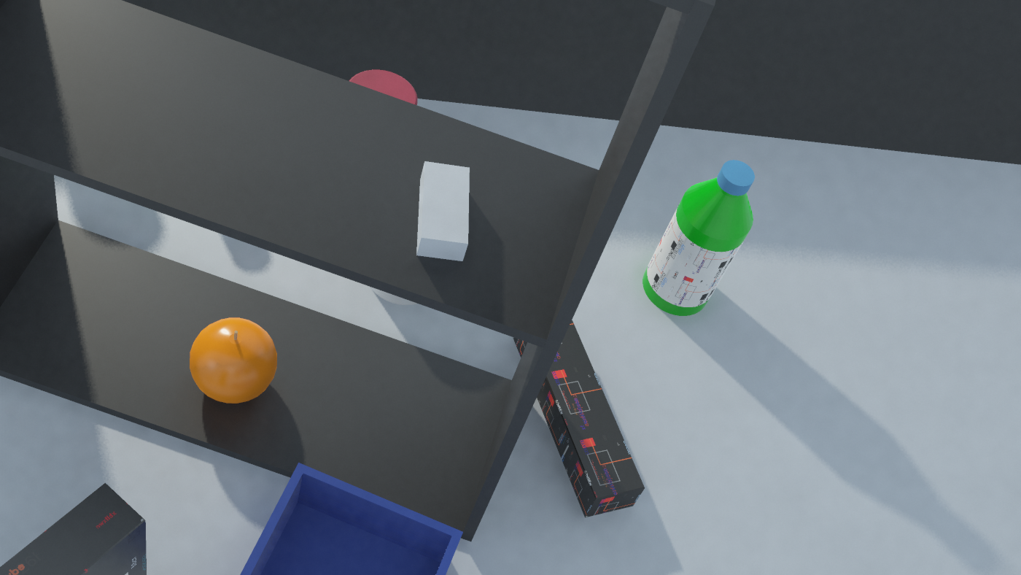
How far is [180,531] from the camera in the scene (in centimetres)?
100.1

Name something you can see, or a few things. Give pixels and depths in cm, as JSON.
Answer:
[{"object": "block", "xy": [443, 211], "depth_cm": 83.4}]

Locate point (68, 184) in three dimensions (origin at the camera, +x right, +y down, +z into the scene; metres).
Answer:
(-0.403, -0.094, 1.170)

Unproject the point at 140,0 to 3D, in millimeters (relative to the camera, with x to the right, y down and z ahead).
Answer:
(-383, -297, 1328)

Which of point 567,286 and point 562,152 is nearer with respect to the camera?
point 567,286

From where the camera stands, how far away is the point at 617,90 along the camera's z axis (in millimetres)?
1478

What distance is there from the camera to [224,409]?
106.0 centimetres

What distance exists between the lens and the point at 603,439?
1093 mm

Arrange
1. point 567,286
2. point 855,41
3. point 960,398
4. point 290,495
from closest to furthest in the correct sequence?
point 567,286 < point 290,495 < point 960,398 < point 855,41

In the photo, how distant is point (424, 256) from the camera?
0.834 metres

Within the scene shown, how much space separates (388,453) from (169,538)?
0.188 metres

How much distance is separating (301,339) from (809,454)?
472 millimetres

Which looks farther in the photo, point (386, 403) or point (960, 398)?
point (960, 398)

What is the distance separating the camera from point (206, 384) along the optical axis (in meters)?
1.026

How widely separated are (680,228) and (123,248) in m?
0.497

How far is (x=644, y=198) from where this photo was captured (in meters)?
1.316

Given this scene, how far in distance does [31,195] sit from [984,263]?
955 millimetres

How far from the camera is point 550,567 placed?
105.2 centimetres
